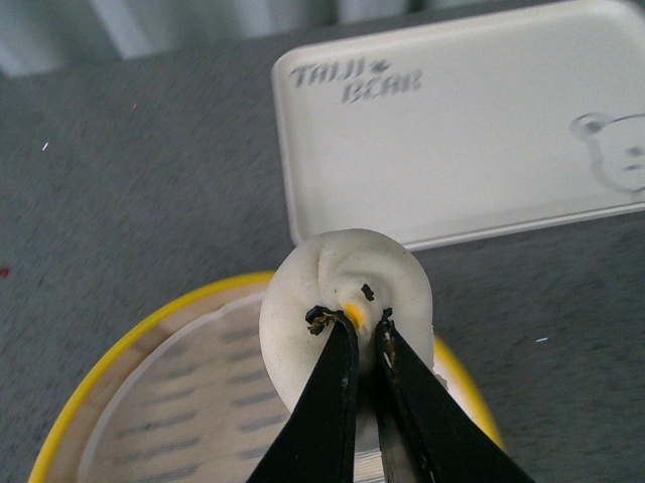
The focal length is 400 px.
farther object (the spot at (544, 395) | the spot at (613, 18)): spot at (613, 18)
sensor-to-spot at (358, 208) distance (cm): 35.5
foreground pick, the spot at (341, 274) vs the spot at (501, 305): spot at (341, 274)
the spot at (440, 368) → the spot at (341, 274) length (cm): 16.8
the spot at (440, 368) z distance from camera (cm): 23.7
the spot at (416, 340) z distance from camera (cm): 10.1
